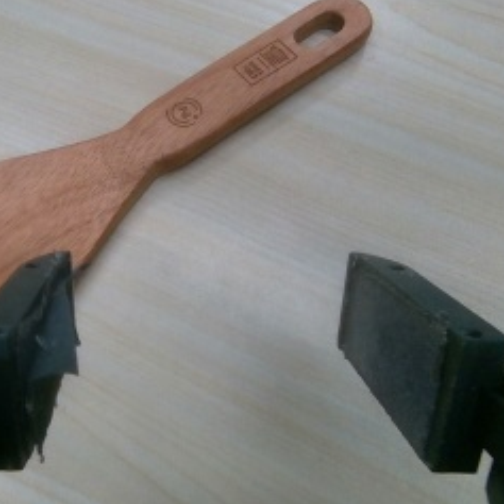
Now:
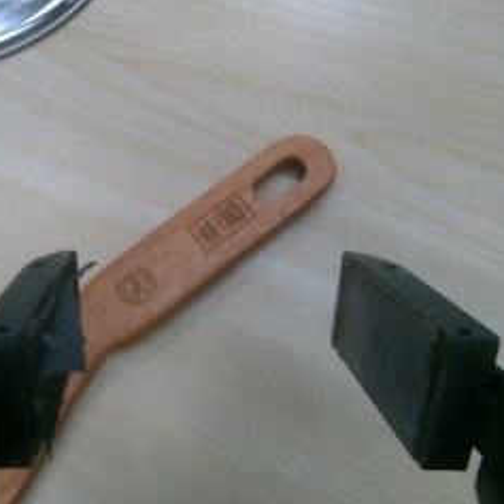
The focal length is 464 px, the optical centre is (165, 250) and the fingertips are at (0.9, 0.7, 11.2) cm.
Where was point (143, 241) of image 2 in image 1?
[192, 77]
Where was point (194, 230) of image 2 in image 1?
[239, 68]
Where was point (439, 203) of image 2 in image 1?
[467, 61]
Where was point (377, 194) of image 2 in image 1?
[410, 51]
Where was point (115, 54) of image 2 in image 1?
out of view
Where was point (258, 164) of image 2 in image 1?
[301, 16]
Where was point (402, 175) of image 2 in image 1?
[434, 37]
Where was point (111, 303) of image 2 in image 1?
[161, 125]
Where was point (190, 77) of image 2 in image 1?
out of view
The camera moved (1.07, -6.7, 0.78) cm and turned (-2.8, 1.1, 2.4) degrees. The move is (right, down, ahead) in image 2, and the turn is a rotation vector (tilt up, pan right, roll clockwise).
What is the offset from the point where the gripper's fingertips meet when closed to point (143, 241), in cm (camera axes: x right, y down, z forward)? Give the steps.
Same point in image 1: (192, 77)
Lens distortion: small
Without the rotation = (192, 77) rotated by (2.8, -1.1, -2.4) degrees = (176, 50)
Shift in y = 50 - 241 = -191 px
Pixels from centre = 50 - 250 = -200 px
Depth = (focal length × move down - pixels from centre × move ahead) / shift = (464 × (-6.7) - (-200) × 0.78) / (-191) = (-3108.8 - (-156)) / (-191) = -2952.8 / (-191) = 15.5 cm
Right of the camera = (x - centre x) × depth / focal length = (143 - 165) × 15.5 / 464 = -0.7 cm
Down from the camera = (y - centre y) × depth / focal length = (241 - 250) × 15.5 / 464 = -0.3 cm
From the fingertips = (right, down, depth) - fingertips = (-0.7, -0.3, 15.5) - (0.9, 0.7, 11.2) = (-1.6, -1.0, 4.3) cm
Is that point where the fingertips would close? no
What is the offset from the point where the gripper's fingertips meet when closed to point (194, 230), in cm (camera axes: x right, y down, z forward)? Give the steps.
Same point in image 1: (239, 68)
Lens distortion: small
Without the rotation = (239, 68) rotated by (2.8, -1.1, -2.4) degrees = (223, 39)
Shift in y = 39 - 230 = -191 px
Pixels from centre = 39 - 250 = -211 px
Depth = (focal length × move down - pixels from centre × move ahead) / shift = (464 × (-6.7) - (-211) × 0.78) / (-191) = (-3108.8 - (-164.58)) / (-191) = -2944.22 / (-191) = 15.4 cm
Right of the camera = (x - centre x) × depth / focal length = (194 - 165) × 15.4 / 464 = 1.0 cm
Down from the camera = (y - centre y) × depth / focal length = (230 - 250) × 15.4 / 464 = -0.7 cm
From the fingertips = (right, down, depth) - fingertips = (1.0, -0.7, 15.4) - (0.9, 0.7, 11.2) = (0.1, -1.4, 4.2) cm
Is that point where the fingertips would close? no
